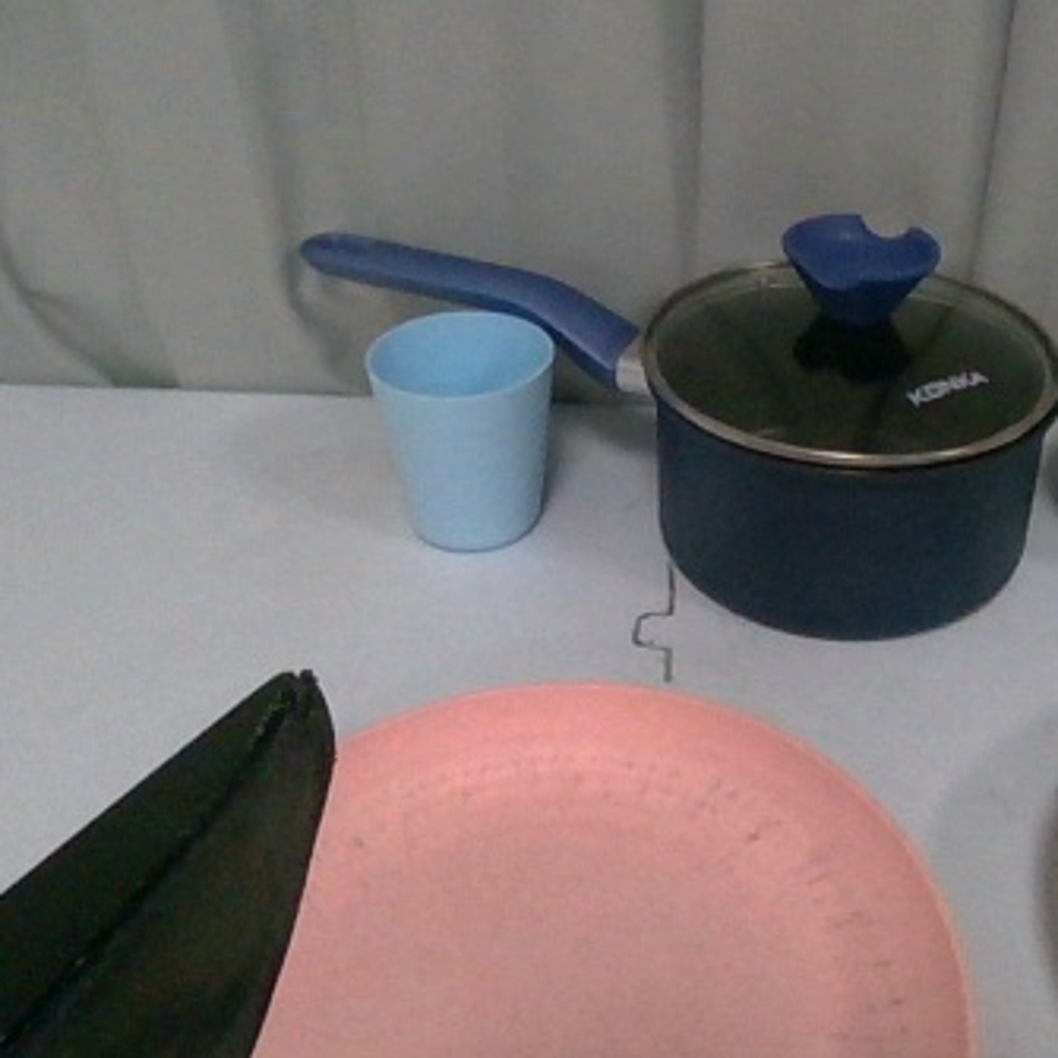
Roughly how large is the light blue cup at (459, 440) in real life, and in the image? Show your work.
True size ≈ 10.3 cm
Endpoints: (459, 314), (459, 551)
Size in pixels = 551 - 314 = 237 px
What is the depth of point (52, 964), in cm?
6.8
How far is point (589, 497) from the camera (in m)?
0.587
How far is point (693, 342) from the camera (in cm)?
51.9
